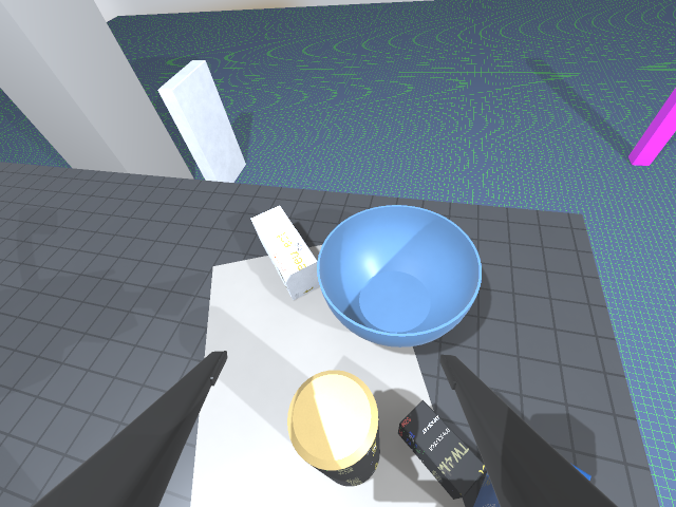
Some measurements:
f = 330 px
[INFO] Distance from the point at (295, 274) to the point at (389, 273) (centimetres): 12
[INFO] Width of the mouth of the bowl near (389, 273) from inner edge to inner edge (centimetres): 15
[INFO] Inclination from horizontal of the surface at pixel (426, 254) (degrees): 55
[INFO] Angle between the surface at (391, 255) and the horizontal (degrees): 48
